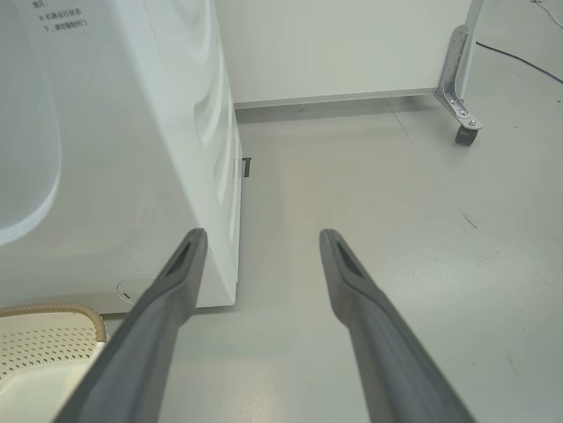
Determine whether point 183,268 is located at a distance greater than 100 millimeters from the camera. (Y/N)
N
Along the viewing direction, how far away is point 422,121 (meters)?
0.80 meters
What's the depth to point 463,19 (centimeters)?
67 centimeters
